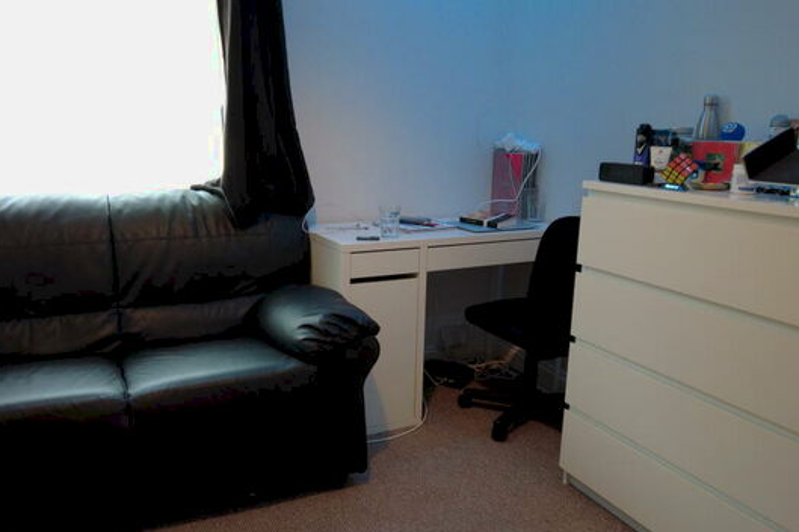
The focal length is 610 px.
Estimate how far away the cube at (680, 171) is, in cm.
166.0
